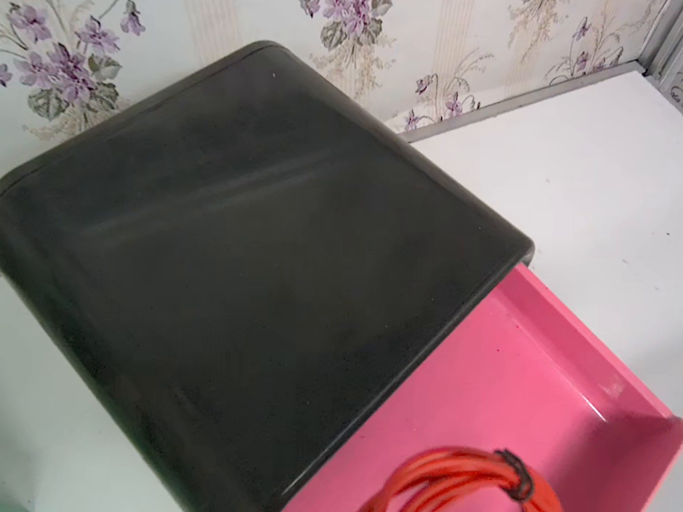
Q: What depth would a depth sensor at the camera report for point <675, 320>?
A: 41.4cm
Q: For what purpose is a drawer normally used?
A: Storing small items
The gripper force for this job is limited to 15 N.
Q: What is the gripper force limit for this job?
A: The gripper force limit is 15 N.
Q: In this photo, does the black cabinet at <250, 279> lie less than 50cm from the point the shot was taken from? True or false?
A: true
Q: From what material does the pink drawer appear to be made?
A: It appears to be made of smooth, glossy plastic.
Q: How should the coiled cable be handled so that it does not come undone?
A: Grip it near the tie
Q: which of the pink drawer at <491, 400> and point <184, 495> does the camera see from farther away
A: the pink drawer at <491, 400>
